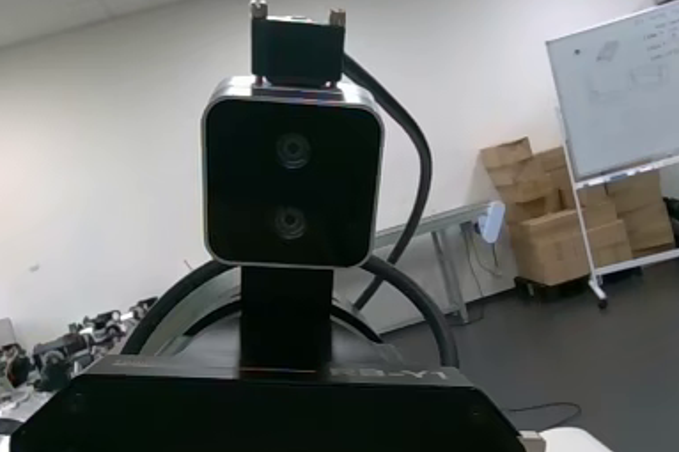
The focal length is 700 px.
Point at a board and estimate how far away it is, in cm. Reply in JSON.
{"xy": [632, 91], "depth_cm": 452.3}
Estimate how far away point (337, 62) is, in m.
0.173
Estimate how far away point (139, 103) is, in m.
4.801
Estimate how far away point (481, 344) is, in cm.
436.9
